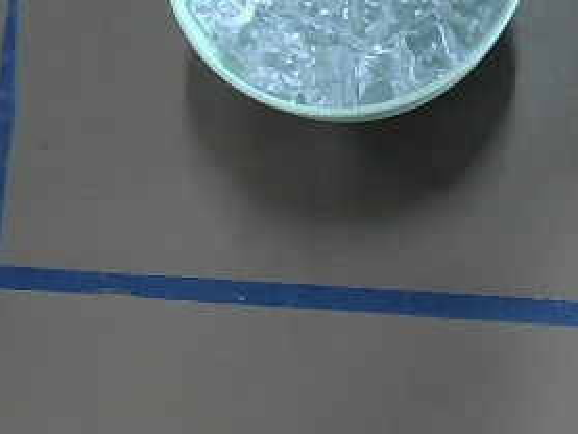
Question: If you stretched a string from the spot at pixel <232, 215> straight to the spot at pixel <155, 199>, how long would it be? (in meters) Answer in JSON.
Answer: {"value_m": 0.034}

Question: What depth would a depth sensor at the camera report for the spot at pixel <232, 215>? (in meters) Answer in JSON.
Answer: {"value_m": 0.404}

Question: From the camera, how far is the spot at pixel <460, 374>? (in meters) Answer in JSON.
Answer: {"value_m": 0.371}

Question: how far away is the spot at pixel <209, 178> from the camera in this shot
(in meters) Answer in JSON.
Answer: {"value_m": 0.410}

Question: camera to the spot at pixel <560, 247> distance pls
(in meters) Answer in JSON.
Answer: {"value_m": 0.373}

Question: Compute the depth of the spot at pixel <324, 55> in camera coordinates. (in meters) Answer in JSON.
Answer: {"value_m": 0.369}

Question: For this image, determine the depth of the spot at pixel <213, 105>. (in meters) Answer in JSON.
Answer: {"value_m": 0.416}

